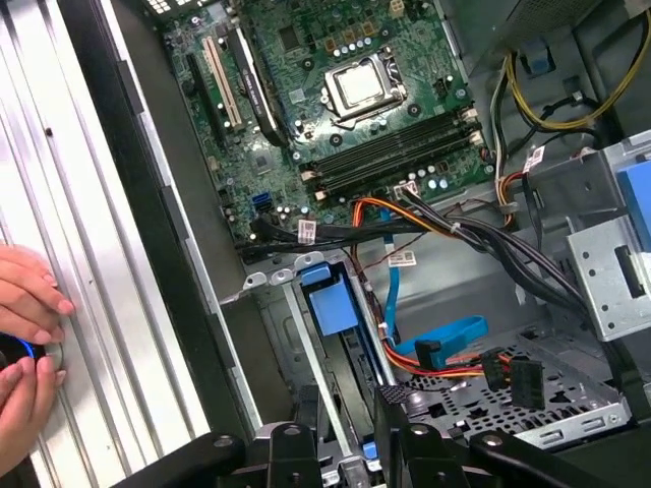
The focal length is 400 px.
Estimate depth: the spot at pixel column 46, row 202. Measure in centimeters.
41.5 centimeters
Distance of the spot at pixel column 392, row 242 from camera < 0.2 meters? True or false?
false
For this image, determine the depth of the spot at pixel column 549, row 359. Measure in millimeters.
303 millimeters
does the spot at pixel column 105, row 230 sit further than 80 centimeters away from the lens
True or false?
false
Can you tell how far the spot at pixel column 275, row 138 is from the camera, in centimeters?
32.3 centimeters
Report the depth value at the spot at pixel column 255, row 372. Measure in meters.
0.314 meters
